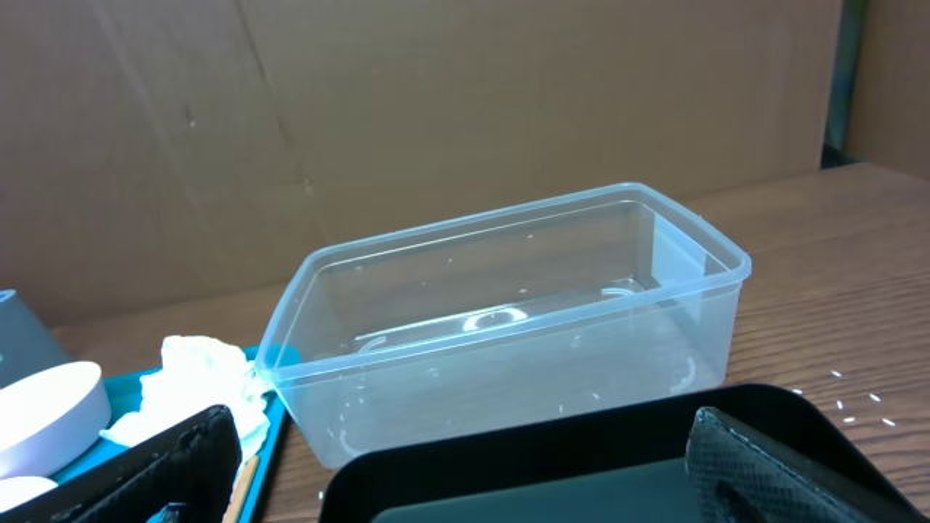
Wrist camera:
the 3d offset from hand to the white bowl at (44, 435) in hand frame
Give it in cm. Round it.
left by 31 centimetres, down by 19 centimetres, forward by 19 centimetres

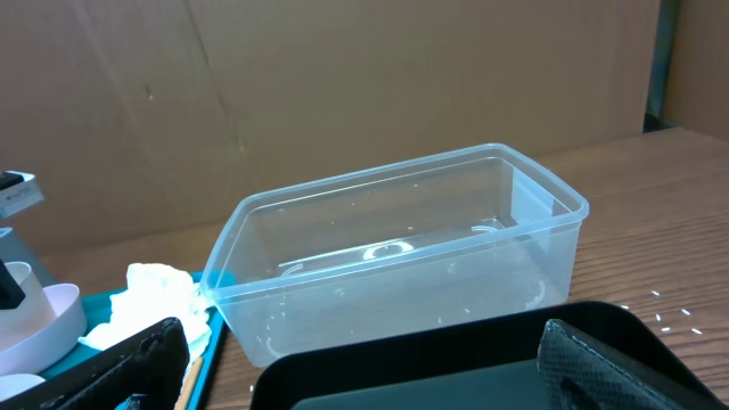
the 3d offset from hand to the white bowl at (34, 353) in hand frame
Give it in cm. Round it.
left by 32 centimetres, down by 21 centimetres, forward by 19 centimetres

